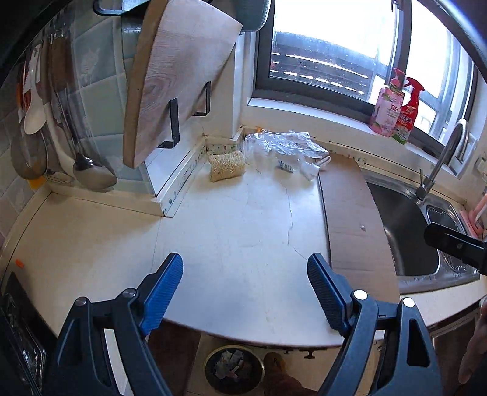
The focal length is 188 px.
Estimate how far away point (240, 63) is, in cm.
39.0
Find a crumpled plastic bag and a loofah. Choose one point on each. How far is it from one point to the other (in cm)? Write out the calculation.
Crumpled plastic bag: pixel (283, 149), depth ≈ 44.3 cm
Loofah: pixel (227, 166), depth ≈ 42.0 cm
Gap in the image plane ≈ 14.5 cm
Depth gap = 44.3 - 42.0 = 2.3 cm
Distance = sqrt(gap in the image plane^2 + depth gap^2) = sqrt(14.5^2 + 2.3^2) = 14.7 cm
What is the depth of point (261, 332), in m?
0.221
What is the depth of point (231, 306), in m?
0.248
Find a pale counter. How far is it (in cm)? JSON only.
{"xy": [237, 219], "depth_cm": 36.0}
